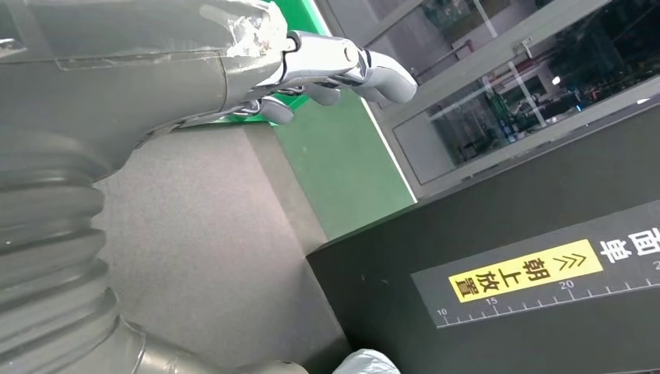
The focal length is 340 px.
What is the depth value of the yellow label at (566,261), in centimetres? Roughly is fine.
21 cm

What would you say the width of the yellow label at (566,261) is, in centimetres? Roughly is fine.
2 cm

